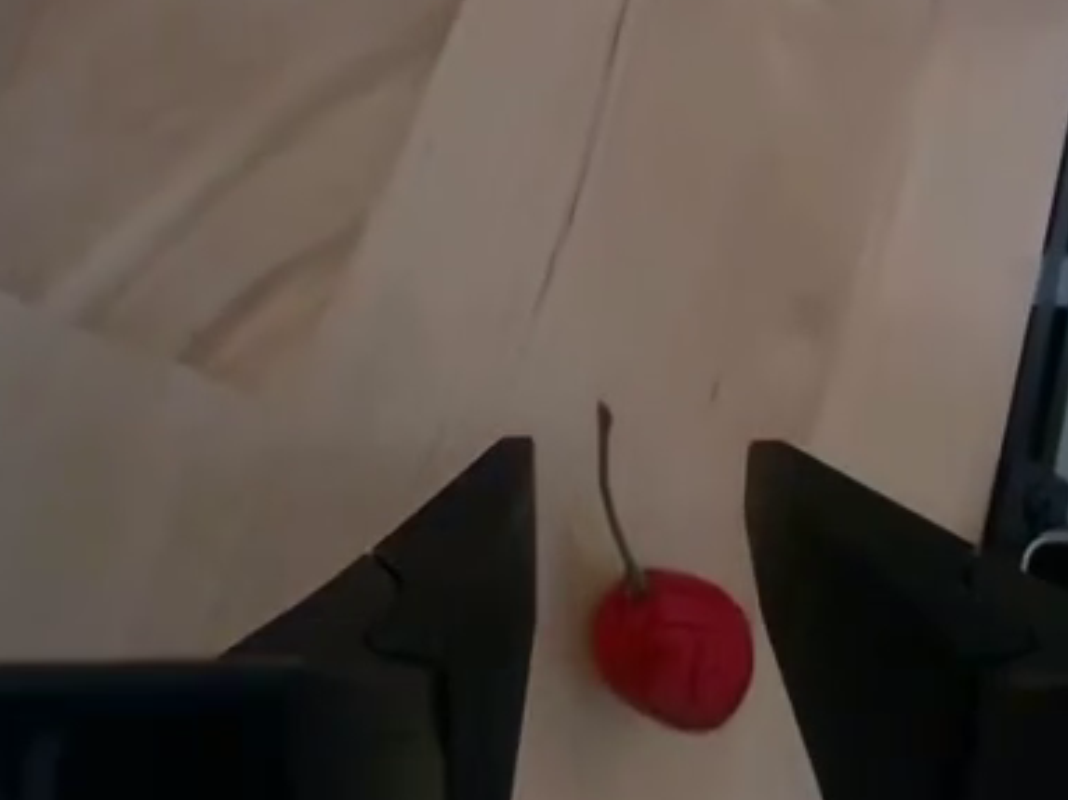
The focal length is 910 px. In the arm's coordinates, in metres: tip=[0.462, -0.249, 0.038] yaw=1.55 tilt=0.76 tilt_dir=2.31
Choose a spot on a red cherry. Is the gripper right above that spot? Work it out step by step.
Red cherry: pixel (667, 648)
Where the gripper would land: (481, 485)
Gap right in the picture ≈ 0.025 m
Gap up in the picture ≈ -0.025 m
Picture right, in the arm's axes = (cos(yaw), sin(yaw)) = (cos(1.55), sin(1.55)) = (0.021, 1.000)
Picture up, in the arm's axes = (-sin(yaw), cos(yaw)) = (-1.000, 0.021)
Move = gap right · picture right + gap up · picture up = 0.025 · (0.021, 1.000) + (-0.025) · (-1.000, 0.021) = (0.026, 0.024) m
Goal = tip + move = (0.462, -0.249) + (0.026, 0.024) = (0.488, -0.225) m
Distance to move = √(0.026² + 0.024²) = 0.035 m
Lined up (within 0.02 m)? 0.035 ≥ 0.02, so no
